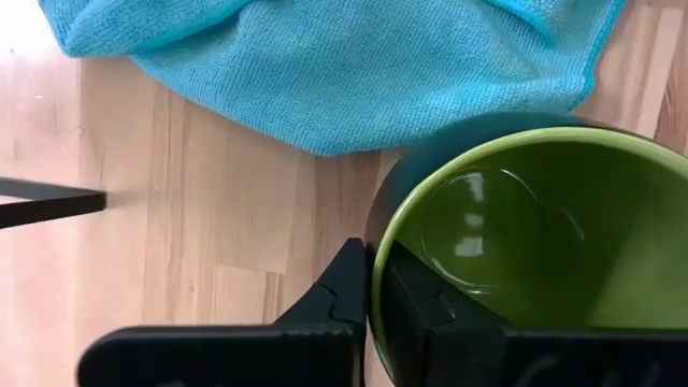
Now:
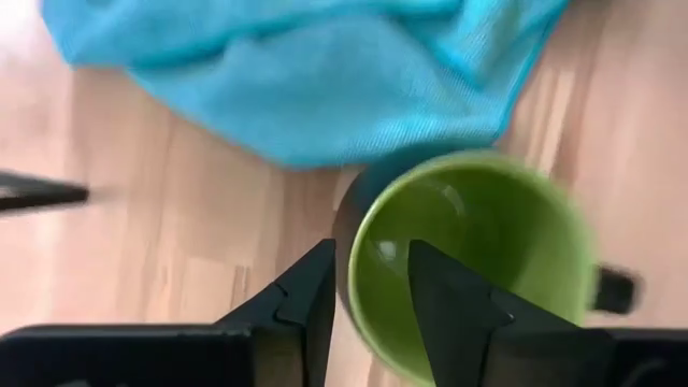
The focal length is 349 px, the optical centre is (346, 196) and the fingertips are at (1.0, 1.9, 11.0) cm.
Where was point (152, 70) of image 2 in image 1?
[157, 53]
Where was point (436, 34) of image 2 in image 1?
out of view
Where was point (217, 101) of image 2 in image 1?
[232, 82]
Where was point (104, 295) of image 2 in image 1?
[130, 308]
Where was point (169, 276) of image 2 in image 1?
[196, 286]
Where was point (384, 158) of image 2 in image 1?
[433, 137]
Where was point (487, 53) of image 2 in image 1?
out of view
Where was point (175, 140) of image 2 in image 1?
[193, 133]
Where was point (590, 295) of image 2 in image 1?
out of view
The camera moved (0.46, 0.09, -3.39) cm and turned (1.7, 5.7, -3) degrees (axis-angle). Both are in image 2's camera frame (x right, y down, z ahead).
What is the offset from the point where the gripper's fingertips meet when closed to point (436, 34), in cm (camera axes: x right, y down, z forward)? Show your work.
Same point in image 1: out of view, so can't triangulate
Depth by eye ≈ 20.1 cm
Right of the camera = (x − centre x) × depth / focal length = (436 − 346) × 20.1 / 349 = 5.2 cm
Down from the camera = (y − centre y) × depth / focal length = (34 − 196) × 20.1 / 349 = -9.3 cm
From the fingertips = (right, down, depth) − fingertips = (5.2, -9.3, 20.1) − (1.0, 1.9, 11.0) = (4.2, -11.2, 9.1) cm
Would the fingertips close on that exact spot? no
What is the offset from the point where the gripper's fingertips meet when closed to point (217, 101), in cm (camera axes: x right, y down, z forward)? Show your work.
Same point in image 1: (232, 82)
Lens distortion: small
With the camera's turn undone = (232, 82) rotated by (-1.7, -5.7, 3) degrees = (200, 82)
Disparity in y = 82 − 101 = -19 px
Pixels from centre = 82 − 196 = -114 px
Depth = (focal length × move down − pixels from centre × move ahead) / disparity = (349 × 0.09 − (-114) × (-3.39)) / (-19) = (31.41 − 386.46) / (-19) = -355.05 / (-19) = 18.7 cm
Right of the camera = (x − centre x) × depth / focal length = (217 − 346) × 18.7 / 349 = -6.9 cm
Down from the camera = (y − centre y) × depth / focal length = (101 − 196) × 18.7 / 349 = -5.1 cm
From the fingertips = (right, down, depth) − fingertips = (-6.9, -5.1, 18.7) − (1.0, 1.9, 11.0) = (-7.9, -7.0, 7.7) cm
Would the fingertips close on that exact spot? no
